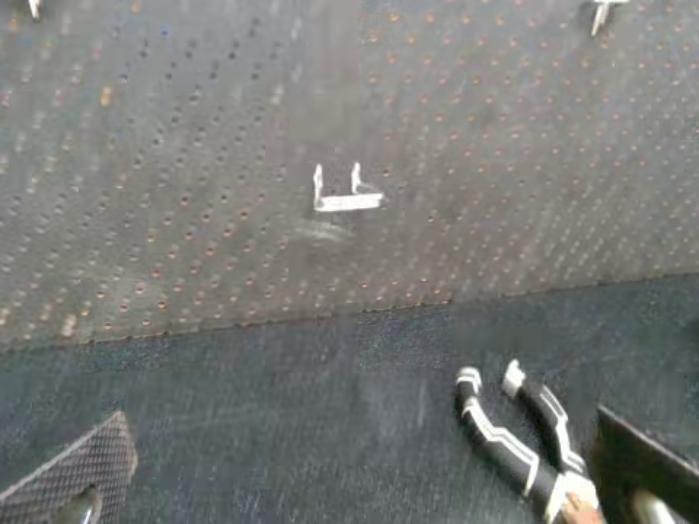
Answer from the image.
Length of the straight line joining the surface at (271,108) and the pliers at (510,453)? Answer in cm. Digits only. 25.5
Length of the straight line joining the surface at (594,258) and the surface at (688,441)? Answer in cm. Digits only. 18.5
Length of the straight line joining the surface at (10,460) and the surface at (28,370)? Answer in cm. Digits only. 7.6
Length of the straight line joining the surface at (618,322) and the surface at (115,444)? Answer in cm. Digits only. 40.9
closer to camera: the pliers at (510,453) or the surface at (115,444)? surface at (115,444)
